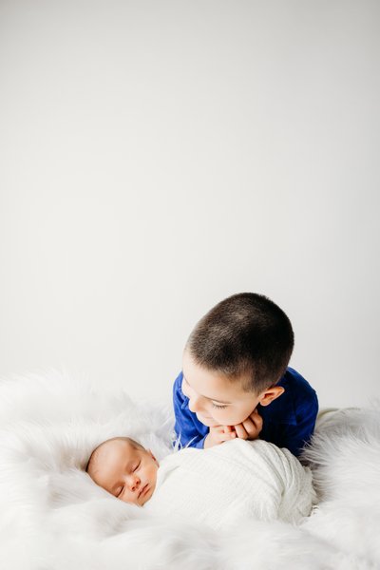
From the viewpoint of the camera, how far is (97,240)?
230 centimetres

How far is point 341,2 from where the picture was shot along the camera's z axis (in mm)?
2068

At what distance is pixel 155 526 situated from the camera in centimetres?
102

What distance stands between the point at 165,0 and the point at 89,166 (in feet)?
1.95

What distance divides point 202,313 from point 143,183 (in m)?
0.48

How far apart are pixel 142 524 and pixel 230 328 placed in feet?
1.13

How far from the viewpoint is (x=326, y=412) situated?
158cm

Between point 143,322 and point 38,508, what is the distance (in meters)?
1.28

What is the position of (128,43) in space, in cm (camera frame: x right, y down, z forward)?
(-20, -80, 221)

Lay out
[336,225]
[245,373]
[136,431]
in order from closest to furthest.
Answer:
[245,373]
[136,431]
[336,225]

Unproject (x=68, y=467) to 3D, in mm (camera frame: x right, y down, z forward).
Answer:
(-226, 341, 1251)

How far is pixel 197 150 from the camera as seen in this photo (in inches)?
86.9

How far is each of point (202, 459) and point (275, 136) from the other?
1.28 meters

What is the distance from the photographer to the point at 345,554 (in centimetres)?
97

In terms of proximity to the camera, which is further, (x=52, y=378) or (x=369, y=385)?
(x=369, y=385)

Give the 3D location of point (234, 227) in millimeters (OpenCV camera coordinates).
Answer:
(145, -188, 2193)

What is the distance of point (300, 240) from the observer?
7.06 ft

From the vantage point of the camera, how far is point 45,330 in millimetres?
2383

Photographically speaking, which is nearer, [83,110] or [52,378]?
[52,378]

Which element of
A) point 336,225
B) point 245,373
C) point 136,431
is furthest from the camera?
point 336,225

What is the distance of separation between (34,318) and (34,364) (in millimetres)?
161

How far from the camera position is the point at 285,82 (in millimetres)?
2143

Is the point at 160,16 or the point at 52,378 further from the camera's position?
the point at 160,16
